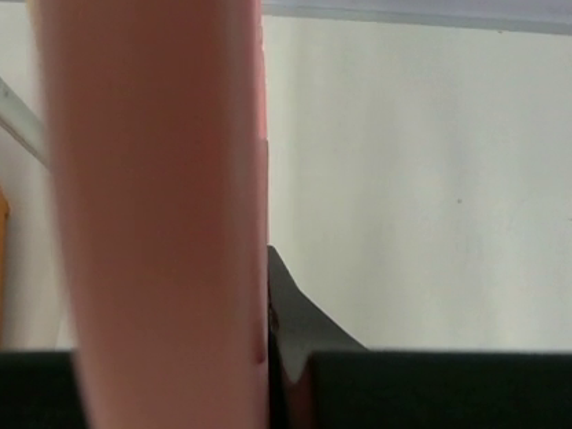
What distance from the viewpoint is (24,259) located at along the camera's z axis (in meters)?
0.560

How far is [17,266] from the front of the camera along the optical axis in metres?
0.558

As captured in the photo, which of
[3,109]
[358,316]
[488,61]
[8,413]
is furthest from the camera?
[488,61]

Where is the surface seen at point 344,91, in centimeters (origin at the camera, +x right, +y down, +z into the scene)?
(6.5, -13.8, 60.4)

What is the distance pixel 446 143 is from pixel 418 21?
160 mm

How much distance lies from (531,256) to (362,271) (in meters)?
0.164

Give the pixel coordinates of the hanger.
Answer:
[149, 121]

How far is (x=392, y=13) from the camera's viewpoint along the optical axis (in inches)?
24.99

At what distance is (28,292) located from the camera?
550 mm

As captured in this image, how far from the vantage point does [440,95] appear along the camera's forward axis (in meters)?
0.597

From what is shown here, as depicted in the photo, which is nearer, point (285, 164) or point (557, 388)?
point (557, 388)

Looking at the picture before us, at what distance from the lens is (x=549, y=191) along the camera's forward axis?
1.836 feet

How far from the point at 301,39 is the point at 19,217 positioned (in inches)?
14.95

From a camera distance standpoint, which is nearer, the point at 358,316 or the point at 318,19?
the point at 358,316

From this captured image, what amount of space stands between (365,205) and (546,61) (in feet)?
0.871

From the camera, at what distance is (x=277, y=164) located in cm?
58.1

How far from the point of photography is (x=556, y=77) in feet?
1.960

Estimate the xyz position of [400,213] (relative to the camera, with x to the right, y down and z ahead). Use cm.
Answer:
(11.6, -0.1, 56.0)
